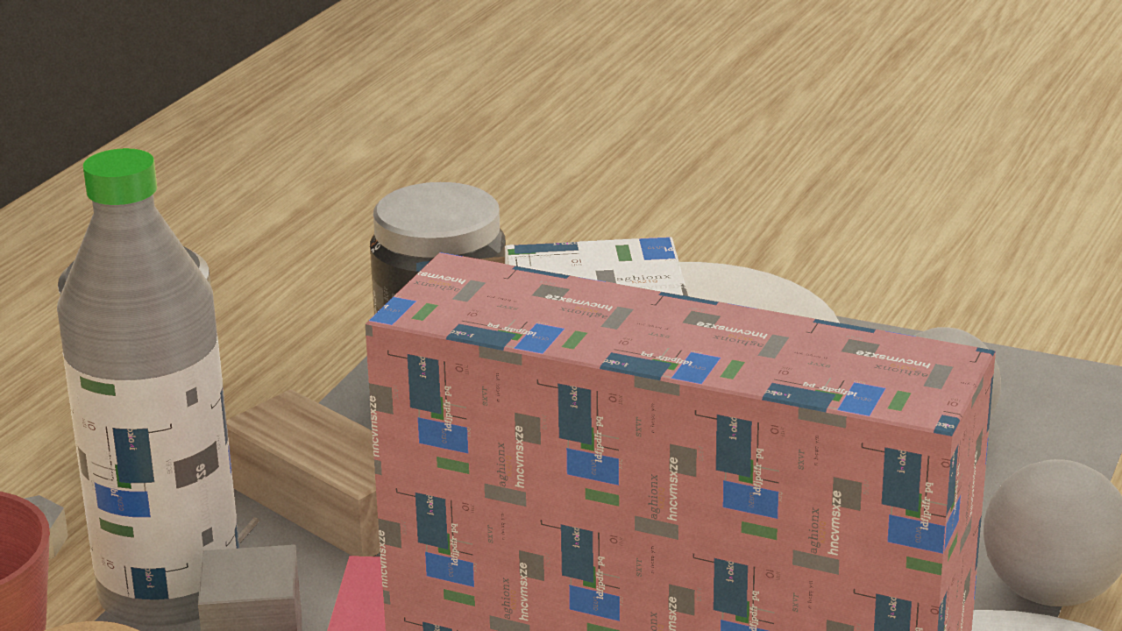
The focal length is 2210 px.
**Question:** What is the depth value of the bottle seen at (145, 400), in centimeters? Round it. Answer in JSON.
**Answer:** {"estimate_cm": 96}

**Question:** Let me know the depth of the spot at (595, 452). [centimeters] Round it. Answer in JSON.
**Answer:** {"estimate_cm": 67}

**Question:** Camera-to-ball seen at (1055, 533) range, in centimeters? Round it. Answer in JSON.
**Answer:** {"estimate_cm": 98}

